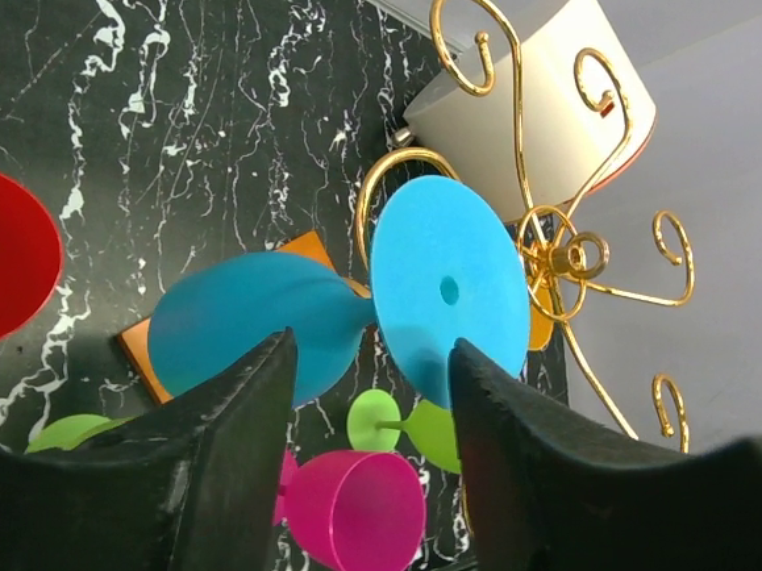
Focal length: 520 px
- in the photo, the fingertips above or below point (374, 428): above
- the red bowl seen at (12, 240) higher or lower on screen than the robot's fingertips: higher
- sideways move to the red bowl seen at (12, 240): 8 in left
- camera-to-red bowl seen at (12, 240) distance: 11 in
